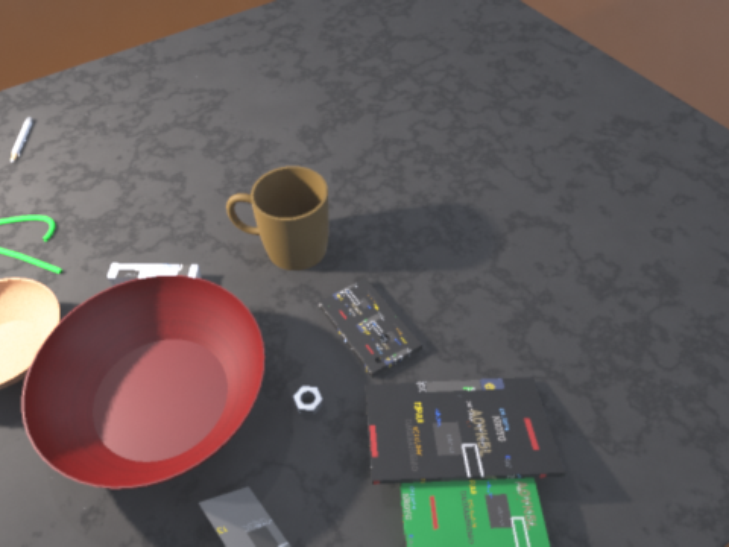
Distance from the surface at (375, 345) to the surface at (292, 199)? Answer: Roughly 224 mm
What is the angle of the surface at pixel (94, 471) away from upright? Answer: Roughly 40 deg
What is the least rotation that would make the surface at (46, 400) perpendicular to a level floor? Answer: Roughly 36 deg
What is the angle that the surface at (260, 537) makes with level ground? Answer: Roughly 41 deg
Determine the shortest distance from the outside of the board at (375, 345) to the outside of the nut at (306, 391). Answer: Roughly 60 mm
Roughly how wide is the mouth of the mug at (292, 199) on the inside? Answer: Roughly 84 mm
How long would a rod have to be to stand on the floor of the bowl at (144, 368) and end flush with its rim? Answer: Roughly 59 mm
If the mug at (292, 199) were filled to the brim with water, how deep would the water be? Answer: Roughly 94 mm
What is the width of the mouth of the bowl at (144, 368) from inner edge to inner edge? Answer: Roughly 239 mm
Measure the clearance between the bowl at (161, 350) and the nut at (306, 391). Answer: Roughly 45 mm
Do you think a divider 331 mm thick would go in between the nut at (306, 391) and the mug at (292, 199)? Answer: No
